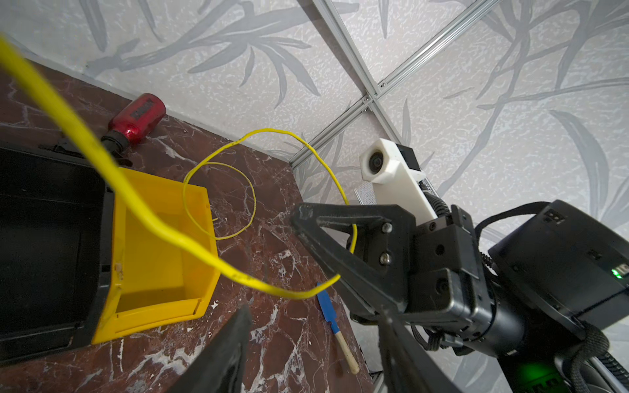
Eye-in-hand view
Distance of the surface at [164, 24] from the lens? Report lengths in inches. roughly 15.6in
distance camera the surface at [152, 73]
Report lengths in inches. roughly 17.8in
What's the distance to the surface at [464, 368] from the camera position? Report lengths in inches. roughly 22.1in
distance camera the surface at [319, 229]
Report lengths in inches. roughly 5.3in
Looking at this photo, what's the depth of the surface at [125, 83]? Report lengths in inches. roughly 17.5in
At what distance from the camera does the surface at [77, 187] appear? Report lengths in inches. roughly 10.6in
